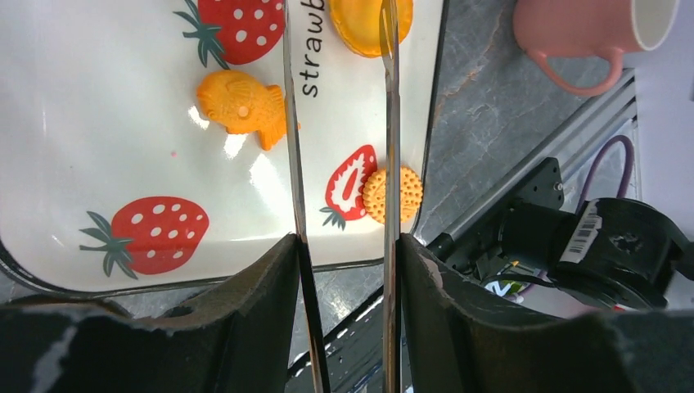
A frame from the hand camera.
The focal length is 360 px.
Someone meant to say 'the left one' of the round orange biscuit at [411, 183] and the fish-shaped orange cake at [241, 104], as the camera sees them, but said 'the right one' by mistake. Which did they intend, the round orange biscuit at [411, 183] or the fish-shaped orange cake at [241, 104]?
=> the fish-shaped orange cake
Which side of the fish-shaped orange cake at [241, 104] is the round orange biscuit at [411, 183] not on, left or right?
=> left
